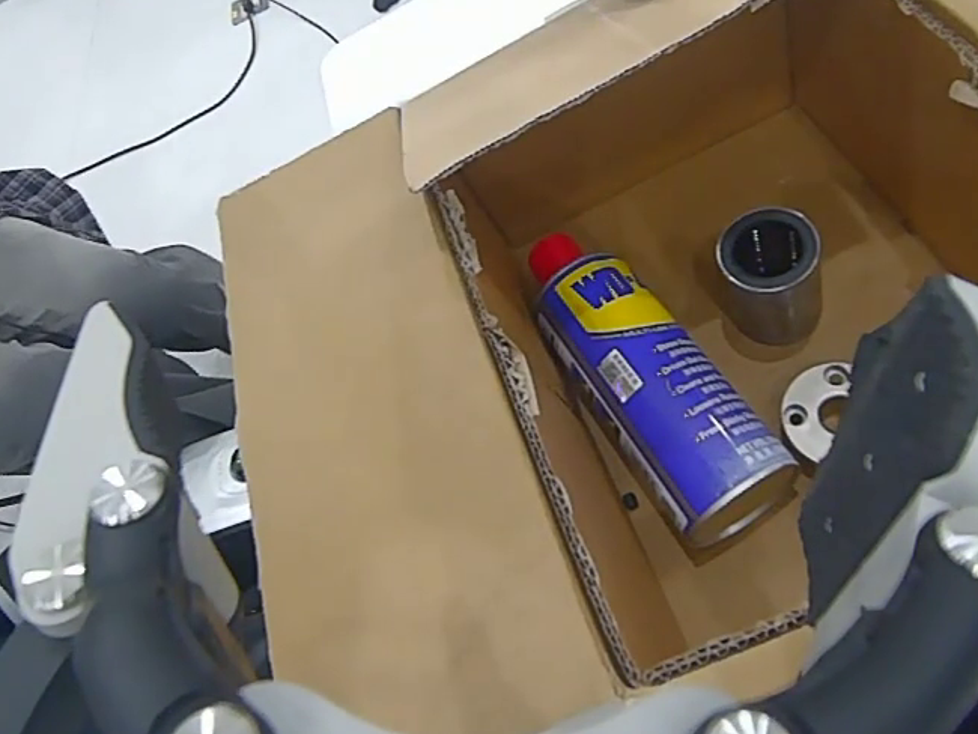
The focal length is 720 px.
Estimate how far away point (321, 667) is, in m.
0.257
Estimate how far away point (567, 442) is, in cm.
32.7
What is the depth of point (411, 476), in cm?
28.2
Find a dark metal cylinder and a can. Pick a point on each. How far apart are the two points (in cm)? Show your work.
Dark metal cylinder: at (769, 250), depth ≈ 38.8 cm
Can: at (701, 454), depth ≈ 33.2 cm
Difference in the image plane ≈ 11.0 cm
Depth difference = 38.8 - 33.2 = 5.6 cm
Total distance = √(difference in the image plane² + depth difference²) = √(11.0² + 5.6²) = 12.3 cm
